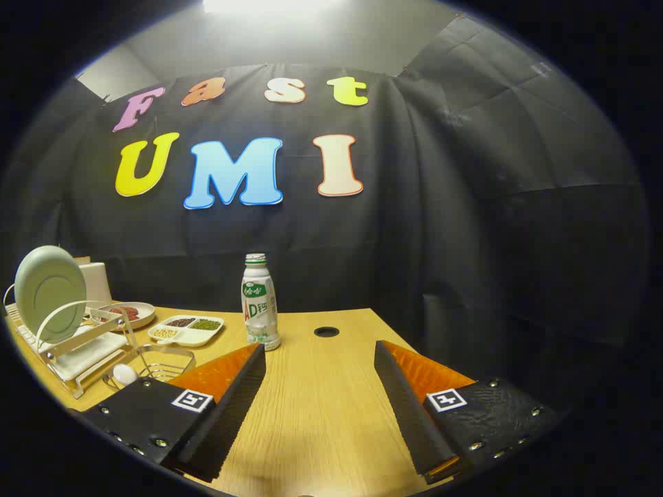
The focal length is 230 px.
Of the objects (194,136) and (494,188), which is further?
(194,136)

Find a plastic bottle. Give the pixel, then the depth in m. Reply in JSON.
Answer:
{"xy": [260, 300], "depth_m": 0.353}

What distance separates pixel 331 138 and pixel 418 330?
87.9 centimetres

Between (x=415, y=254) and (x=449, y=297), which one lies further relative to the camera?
(x=415, y=254)

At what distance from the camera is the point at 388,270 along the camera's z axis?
2.508ft

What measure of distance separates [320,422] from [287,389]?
0.256 feet

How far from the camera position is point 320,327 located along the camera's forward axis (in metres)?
0.45

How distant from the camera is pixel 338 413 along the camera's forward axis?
0.565ft

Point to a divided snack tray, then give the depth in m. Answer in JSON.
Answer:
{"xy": [186, 330], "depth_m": 0.354}

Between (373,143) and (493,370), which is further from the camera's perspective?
(373,143)

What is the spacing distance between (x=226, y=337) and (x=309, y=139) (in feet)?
2.62

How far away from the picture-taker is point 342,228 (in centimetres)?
76.4

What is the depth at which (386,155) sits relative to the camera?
80.6cm

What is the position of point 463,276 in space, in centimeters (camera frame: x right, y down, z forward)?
(39.0, 9.0, 58.4)

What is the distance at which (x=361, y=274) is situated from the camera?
2.488ft

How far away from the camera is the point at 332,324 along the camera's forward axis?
0.47 m

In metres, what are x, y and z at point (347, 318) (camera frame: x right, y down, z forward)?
(0.038, 0.190, 0.511)

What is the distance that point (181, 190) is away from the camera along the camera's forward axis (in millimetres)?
651

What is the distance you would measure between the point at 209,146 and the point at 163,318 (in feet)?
2.29

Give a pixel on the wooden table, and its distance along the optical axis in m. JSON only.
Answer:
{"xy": [320, 406], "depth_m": 0.186}
